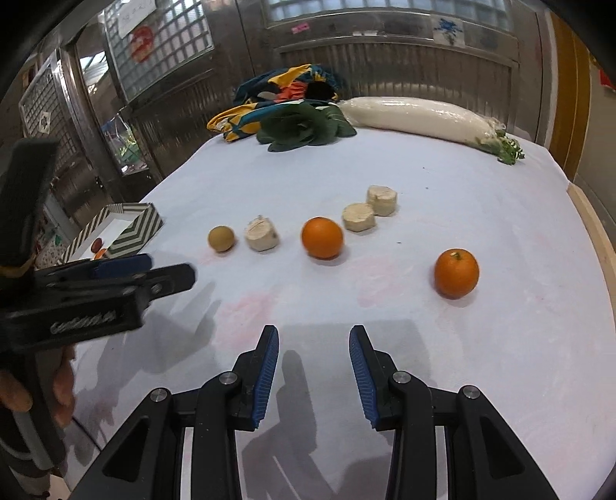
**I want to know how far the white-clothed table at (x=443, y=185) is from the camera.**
Around 228 mm.

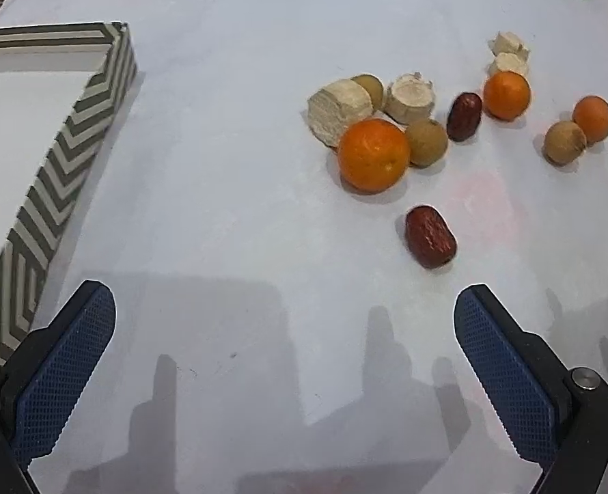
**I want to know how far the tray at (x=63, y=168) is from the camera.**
Around 163 mm.

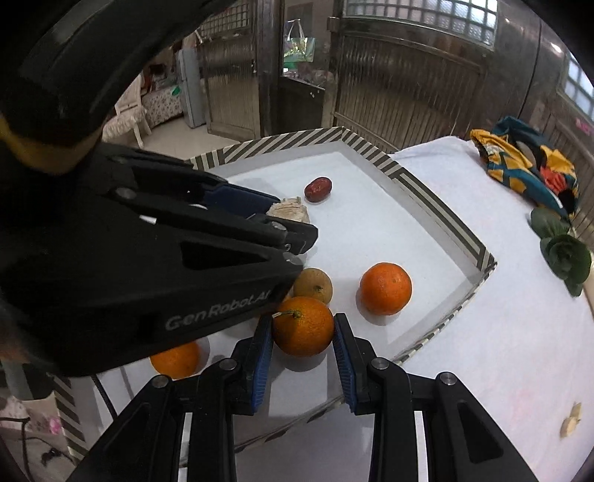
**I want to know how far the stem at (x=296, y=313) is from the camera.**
Around 107 mm.

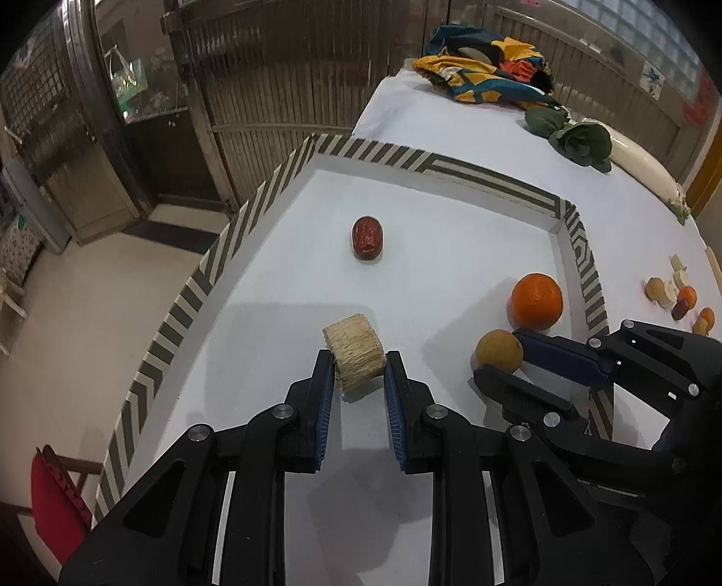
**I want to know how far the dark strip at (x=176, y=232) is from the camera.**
Around 1279 mm.

